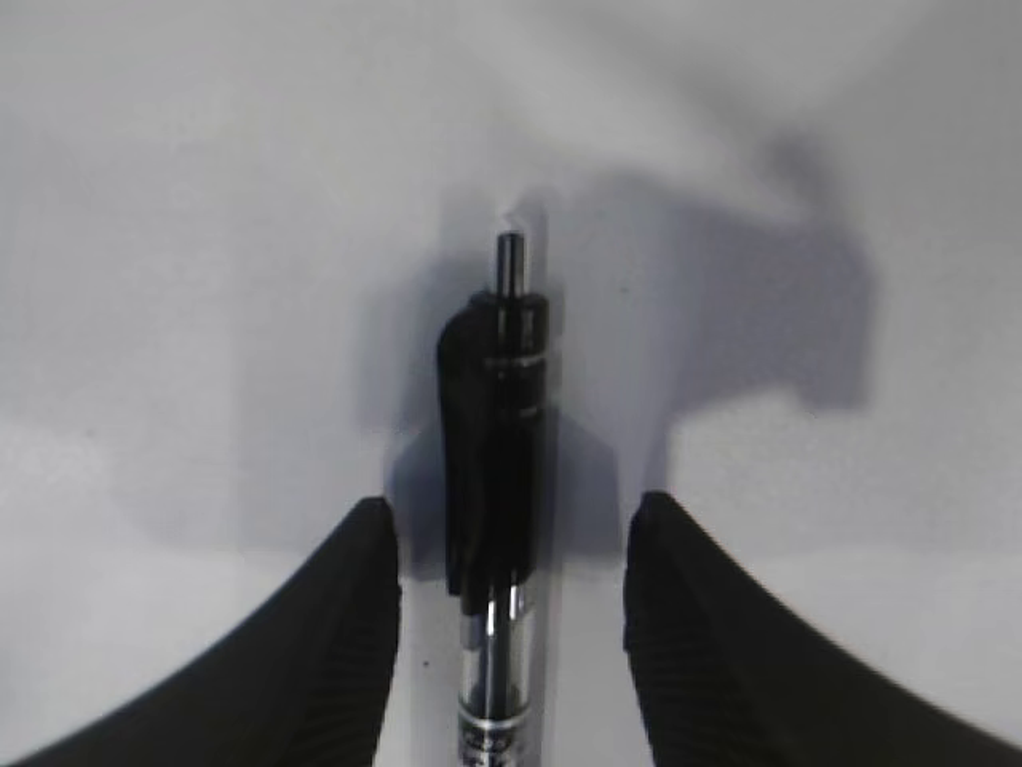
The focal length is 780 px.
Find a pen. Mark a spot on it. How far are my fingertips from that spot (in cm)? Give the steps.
Where the fingertips would meet: at (506, 516), depth ≈ 12.1 cm
Pen: at (491, 350), depth ≈ 10.9 cm
Ahead = object depth − fingertip depth = 10.9 − 12.1 = -1.2 cm
Right of the fingertips ≈ -0.2 cm
Down from the fingertips ≈ -2.6 cm
Total distance = √(ahead² + right² + down²) = √((-1.2)² + (-0.2)² + (-2.6)²) = 2.9 cm
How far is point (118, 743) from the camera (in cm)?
6.1
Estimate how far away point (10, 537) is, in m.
0.127
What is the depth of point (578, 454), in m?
0.122
